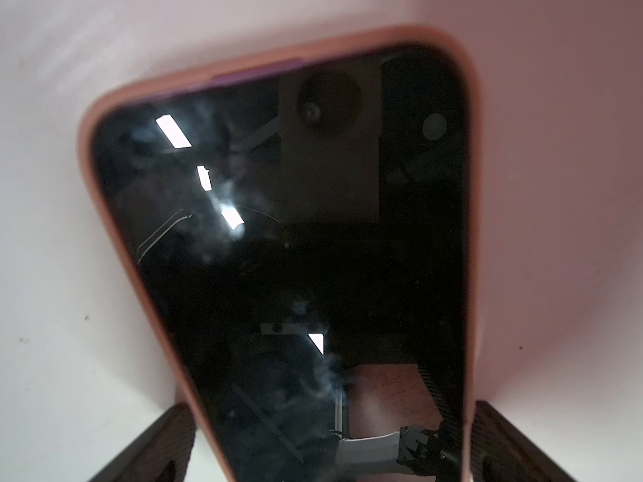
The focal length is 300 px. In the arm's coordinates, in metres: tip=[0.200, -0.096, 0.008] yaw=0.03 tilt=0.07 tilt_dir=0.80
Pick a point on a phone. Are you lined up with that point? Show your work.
Phone: at (252, 283)
Going straight down, the gripper lands at: (329, 416)
Gap right in the picture ~ -0.019 m
Gap up in the picture ~ 0.047 m
Picture right, in the arm's axes = (cos(yaw), sin(yaw)) = (cos(0.03), sin(0.03)) = (1.000, 0.030)
Picture up, in the arm's axes = (-sin(yaw), cos(yaw)) = (-0.030, 1.000)
Move = gap right * picture right + gap up * picture up = -0.019 * (1.000, 0.030) + 0.047 * (-0.030, 1.000) = (-0.020, 0.046) m
New position = tip + move = (0.200, -0.096) + (-0.020, 0.046) = (0.180, -0.050) m
Length of the move = sqrt((-0.020)**2 + 0.046**2) = 0.050 m
Lined up (within 0.02 m)? 0.050 >= 0.02, so no
